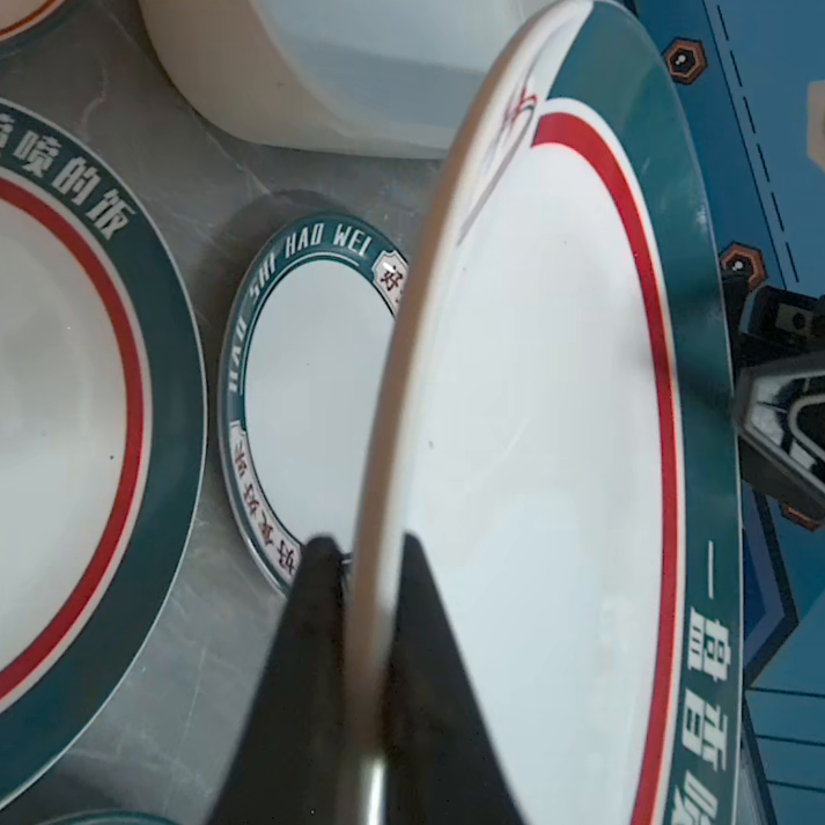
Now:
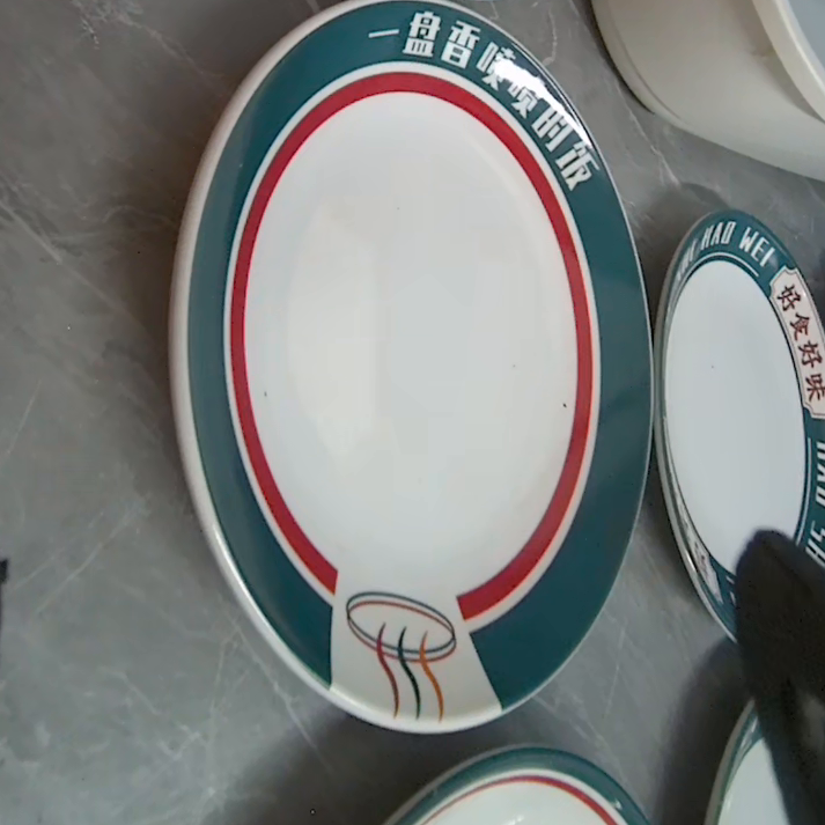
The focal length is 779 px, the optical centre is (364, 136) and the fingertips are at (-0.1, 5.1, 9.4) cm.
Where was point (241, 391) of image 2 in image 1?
out of view
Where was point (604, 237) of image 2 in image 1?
[147, 279]
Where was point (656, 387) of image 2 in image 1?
[220, 408]
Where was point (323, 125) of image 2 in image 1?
out of view
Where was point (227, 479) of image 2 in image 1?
out of view
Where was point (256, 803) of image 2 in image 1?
out of view
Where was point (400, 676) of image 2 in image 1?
out of view
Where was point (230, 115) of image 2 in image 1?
out of view
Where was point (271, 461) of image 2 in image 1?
out of view
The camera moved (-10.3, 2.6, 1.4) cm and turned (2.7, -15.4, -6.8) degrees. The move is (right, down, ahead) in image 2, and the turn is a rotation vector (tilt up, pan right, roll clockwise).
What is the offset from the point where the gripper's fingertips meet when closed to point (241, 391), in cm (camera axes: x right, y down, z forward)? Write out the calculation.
Same point in image 1: out of view, so can't triangulate
Depth by eye ≈ 20.2 cm
Right of the camera ≈ -3.2 cm
Down from the camera ≈ 6.2 cm
Offset = (right, down, depth) - fingertips = (-3.2, 6.2, 20.2) - (-0.1, 5.1, 9.4) = (-3.1, 1.1, 10.8) cm
Between the fingers? no
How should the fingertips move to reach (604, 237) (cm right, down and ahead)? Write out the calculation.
Same point in image 1: (147, 279)
Lens distortion: small
Without the rotation = (147, 279) rotated by (-2.7, 15.4, 6.8) degrees = (343, 297)
Shift in x = 343 - 604 = -261 px
Pixels from centre = 343 - 364 = -21 px
Depth = (focal length * move right - pixels from centre * move ahead) / shift = (779 * (-10.3) - (-21) * 1.4) / (-261) = (-8023.7 - (-29.4)) / (-261) = -7994.3 / (-261) = 30.6 cm
Right of the camera ≈ 9.4 cm
Down from the camera ≈ 3.7 cm
Offset = (right, down, depth) - fingertips = (9.4, 3.7, 30.6) - (-0.1, 5.1, 9.4) = (9.5, -1.4, 21.2) cm
Between the fingers? no
